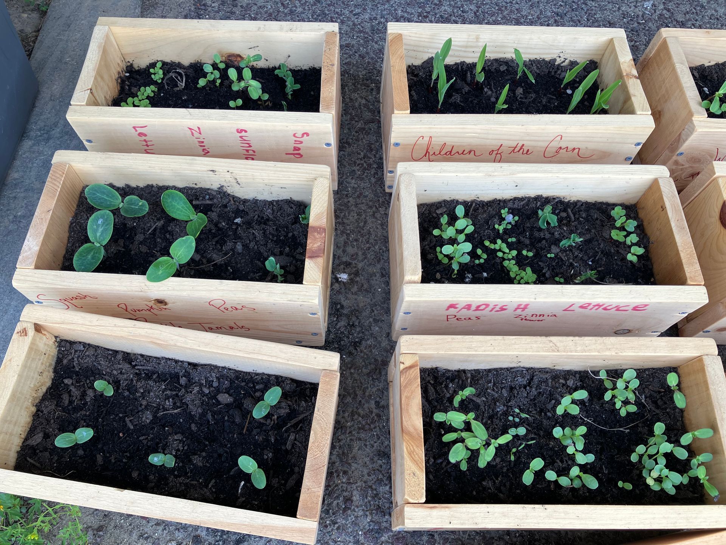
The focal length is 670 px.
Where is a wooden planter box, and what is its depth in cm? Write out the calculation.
Location: (182, 293)
Endpoints: (27, 234), (328, 267)
Size in the image = sqrt((328 - 27)^2 + (267 - 234)^2) = 303 px
True size ≈ 31.0 cm
Depth = focal length * true size / size in the image = 670 * 31.0 / 303 = 68.5 cm
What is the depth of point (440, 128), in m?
0.738
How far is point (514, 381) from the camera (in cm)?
66.5
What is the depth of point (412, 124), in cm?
73.2
